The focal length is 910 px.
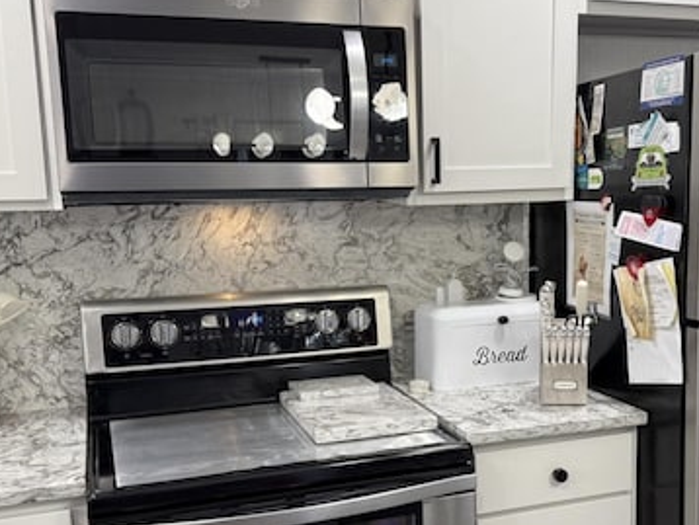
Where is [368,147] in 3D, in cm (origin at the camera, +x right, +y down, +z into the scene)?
(5, -26, 211)

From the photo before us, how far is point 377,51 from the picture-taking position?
6.91 feet

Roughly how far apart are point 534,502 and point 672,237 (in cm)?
69

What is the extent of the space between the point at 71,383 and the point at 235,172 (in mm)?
759

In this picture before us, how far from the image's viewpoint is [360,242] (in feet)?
8.26

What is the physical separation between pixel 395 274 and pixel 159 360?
0.69 meters

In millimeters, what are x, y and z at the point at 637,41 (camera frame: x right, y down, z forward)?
(856, -656, 2670)

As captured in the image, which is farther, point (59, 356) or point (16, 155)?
point (59, 356)

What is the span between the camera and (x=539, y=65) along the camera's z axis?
88.7 inches

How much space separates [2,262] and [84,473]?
0.71 metres

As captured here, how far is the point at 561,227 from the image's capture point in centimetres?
246

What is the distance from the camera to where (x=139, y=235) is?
2.38 meters

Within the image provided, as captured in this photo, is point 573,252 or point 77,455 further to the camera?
point 573,252

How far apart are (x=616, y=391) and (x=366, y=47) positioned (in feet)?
3.39

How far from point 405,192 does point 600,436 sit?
75cm

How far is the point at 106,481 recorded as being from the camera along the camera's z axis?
1795mm

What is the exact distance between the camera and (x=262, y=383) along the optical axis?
233cm

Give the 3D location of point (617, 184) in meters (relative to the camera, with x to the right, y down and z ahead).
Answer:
(0.65, -0.19, 2.17)

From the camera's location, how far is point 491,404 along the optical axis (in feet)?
7.24

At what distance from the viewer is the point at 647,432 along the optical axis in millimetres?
2096

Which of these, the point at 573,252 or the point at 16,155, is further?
the point at 573,252
